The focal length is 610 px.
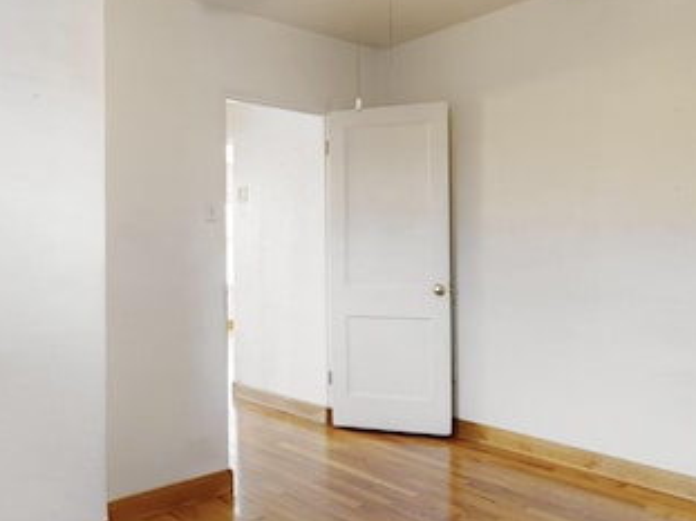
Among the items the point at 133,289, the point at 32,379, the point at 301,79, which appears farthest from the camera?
the point at 301,79

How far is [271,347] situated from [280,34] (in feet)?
7.57

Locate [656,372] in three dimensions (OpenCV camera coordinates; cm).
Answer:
(153, 56, 322)

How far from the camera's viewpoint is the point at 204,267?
3.27 meters

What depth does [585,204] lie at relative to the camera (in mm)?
3467

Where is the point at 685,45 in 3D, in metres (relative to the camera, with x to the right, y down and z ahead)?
(1.63, -1.05, 3.10)

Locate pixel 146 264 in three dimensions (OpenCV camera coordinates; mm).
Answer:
(-1037, 22, 3030)

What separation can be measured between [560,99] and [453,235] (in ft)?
3.40

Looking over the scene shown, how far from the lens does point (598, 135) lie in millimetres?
3405

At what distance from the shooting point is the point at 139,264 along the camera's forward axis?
300 centimetres

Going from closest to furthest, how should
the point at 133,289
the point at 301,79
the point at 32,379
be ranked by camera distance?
the point at 32,379 → the point at 133,289 → the point at 301,79

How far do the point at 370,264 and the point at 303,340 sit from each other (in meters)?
0.83

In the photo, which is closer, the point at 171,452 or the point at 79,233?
the point at 79,233

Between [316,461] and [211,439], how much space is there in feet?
2.22

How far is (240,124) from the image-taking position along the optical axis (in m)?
4.90

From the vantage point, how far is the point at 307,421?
14.2 ft

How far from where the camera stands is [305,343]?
176 inches

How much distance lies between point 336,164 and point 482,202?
989mm

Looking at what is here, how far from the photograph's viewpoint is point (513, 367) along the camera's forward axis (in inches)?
148

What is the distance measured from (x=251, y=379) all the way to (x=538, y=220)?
8.33 feet

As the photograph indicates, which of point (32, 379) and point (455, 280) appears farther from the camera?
point (455, 280)

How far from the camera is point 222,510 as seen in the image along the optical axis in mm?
2891

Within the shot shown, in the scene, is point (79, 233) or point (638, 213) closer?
point (79, 233)
